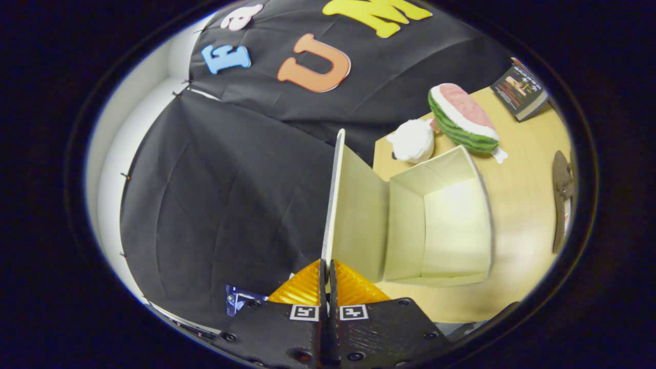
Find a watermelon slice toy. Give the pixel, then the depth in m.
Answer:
(461, 118), 0.276 m

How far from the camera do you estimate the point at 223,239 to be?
720 millimetres

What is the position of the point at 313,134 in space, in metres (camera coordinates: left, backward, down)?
(0.115, -0.955, -0.370)

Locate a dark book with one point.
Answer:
(520, 91)

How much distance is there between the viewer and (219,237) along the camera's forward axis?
27.97 inches

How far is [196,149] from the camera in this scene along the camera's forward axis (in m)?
0.679

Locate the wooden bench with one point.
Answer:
(517, 205)

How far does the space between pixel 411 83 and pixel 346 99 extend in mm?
326

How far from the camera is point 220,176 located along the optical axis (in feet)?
2.450

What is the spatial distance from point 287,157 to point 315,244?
602 mm

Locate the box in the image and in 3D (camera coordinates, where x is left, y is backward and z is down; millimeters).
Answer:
(456,225), at (-309, -316, 111)

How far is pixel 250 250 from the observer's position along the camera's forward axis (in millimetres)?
787

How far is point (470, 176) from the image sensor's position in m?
0.308

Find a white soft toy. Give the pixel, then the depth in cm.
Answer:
(412,141), 45.2 cm

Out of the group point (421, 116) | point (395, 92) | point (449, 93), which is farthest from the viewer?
point (421, 116)

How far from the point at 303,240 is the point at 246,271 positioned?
1.420 feet

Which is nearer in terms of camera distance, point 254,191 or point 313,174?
point 254,191

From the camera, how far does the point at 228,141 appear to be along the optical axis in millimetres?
760

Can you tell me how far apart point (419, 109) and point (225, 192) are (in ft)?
3.616

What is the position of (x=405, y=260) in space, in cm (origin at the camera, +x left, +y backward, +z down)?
(-16.1, -30.9, 18.6)

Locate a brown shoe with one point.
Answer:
[562,200]

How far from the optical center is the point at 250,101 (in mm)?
755
